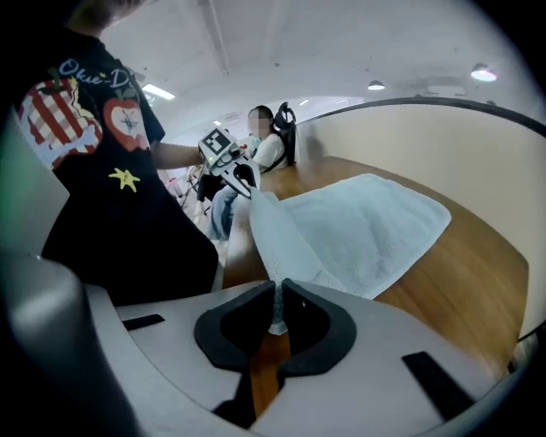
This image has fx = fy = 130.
From the lens, the spot at (341,175) is about 45.0 cm away.
In camera coordinates, the spot at (305,101) has a depth of 347.0 cm.
Seen from the camera, the spot at (212,167) lies at a depth of 28.6 cm.
The distance between the lens and the spot at (252,297) is 7.6 cm.
Seen from the camera, the spot at (364,266) lies at a depth of 15.4 cm.
